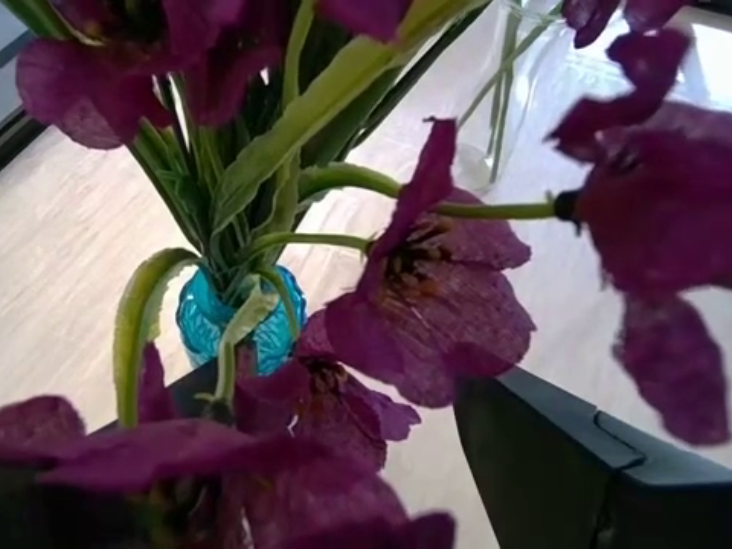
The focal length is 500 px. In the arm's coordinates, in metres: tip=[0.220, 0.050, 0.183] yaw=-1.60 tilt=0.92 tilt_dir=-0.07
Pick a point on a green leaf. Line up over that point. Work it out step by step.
Green leaf: pixel (293, 130)
Spot straight below the gripper: (346, 365)
Gap right in the image ≈ -0.014 m
Gap up in the image ≈ 0.024 m
Image right, in the arm's axes = (cos(yaw), sin(yaw)) = (cos(-1.60), sin(-1.60)) = (-0.029, -1.000)
Image up, in the arm's axes = (-sin(yaw), cos(yaw)) = (1.000, -0.029)
Move = gap right · image right + gap up · image up = -0.014 · (-0.029, -1.000) + 0.024 · (1.000, -0.029) = (0.024, 0.013) m
Target = tip + move = (0.220, 0.050) + (0.024, 0.013) = (0.244, 0.063) m
Length of the move = √(0.024² + 0.013²) = 0.027 m
Lined up before the move (within 0.02 m)? 0.027 ≥ 0.02, so no
